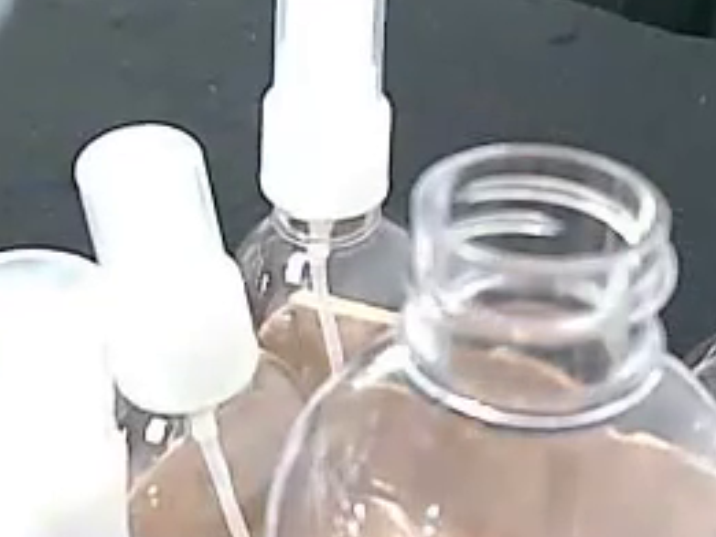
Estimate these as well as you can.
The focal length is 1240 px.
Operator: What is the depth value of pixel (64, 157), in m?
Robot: 0.38 m
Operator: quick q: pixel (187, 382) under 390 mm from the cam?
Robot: yes
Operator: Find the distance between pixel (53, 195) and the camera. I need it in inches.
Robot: 15 in
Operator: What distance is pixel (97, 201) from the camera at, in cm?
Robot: 17 cm
